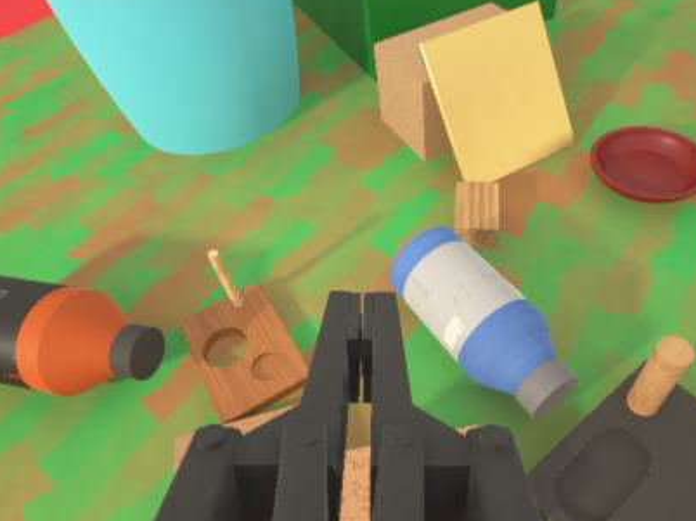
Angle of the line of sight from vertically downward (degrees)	41 degrees
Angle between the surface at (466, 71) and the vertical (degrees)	35 degrees
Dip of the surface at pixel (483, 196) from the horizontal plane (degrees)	0 degrees
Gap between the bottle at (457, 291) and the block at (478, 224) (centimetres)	1.8 cm
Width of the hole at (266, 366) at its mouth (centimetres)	1.9 cm
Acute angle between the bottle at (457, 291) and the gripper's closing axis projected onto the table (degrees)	58 degrees
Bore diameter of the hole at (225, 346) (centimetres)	2.8 cm
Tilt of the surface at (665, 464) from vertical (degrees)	90 degrees
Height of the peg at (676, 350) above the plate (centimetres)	5.2 cm
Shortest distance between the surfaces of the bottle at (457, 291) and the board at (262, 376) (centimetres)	6.9 cm
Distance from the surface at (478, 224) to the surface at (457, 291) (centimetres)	8.6 cm
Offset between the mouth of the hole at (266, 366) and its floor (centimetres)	0.3 cm
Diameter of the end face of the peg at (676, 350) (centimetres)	1.5 cm
